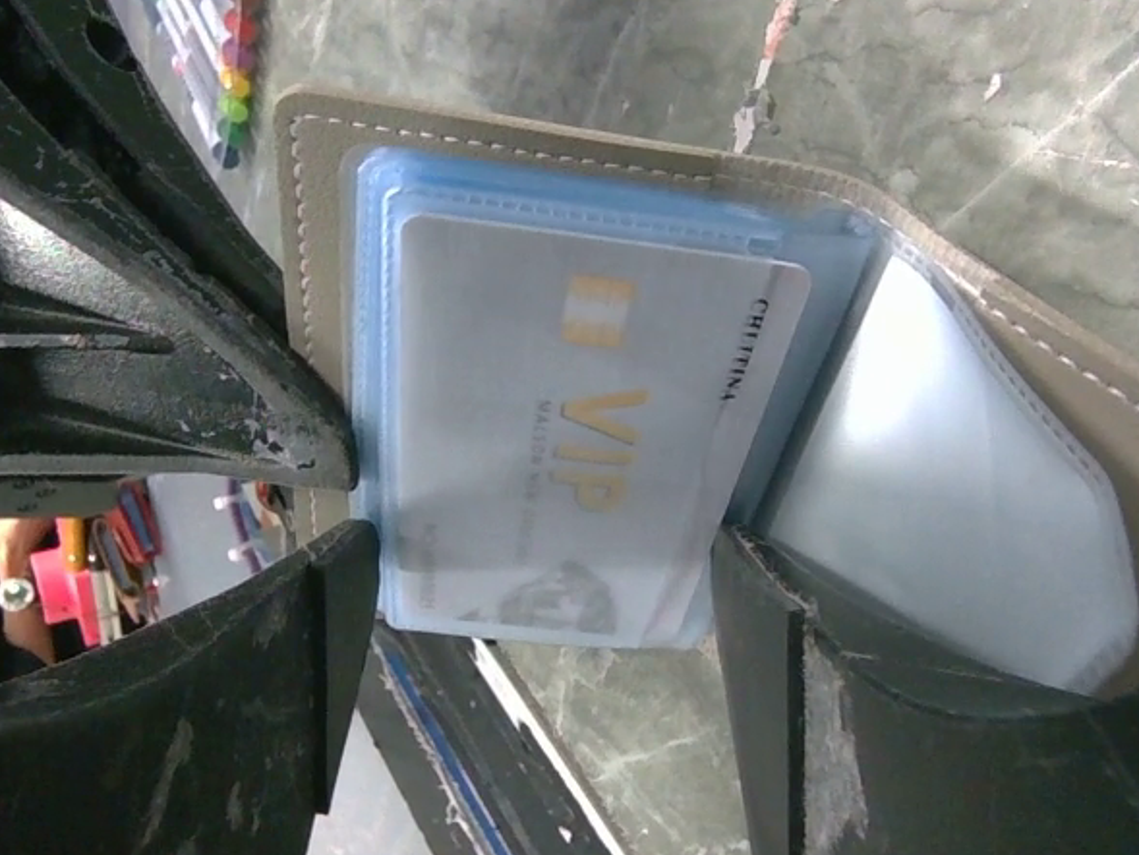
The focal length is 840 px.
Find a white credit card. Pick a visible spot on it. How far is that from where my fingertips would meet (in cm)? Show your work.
Where the fingertips would meet: at (543, 540), depth: about 14.9 cm
White credit card: at (586, 351), depth: about 11.9 cm
Ahead = object depth - fingertip depth = 11.9 - 14.9 = -3.0 cm
Right of the fingertips: about 0.7 cm
Down from the fingertips: about -3.1 cm
Straight-line distance = sqrt(ahead^2 + right^2 + down^2) = sqrt((-3.0)^2 + 0.7^2 + (-3.1)^2) = 4.4 cm
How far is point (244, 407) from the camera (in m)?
0.135
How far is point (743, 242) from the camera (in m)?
0.110
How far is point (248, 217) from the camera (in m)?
0.371
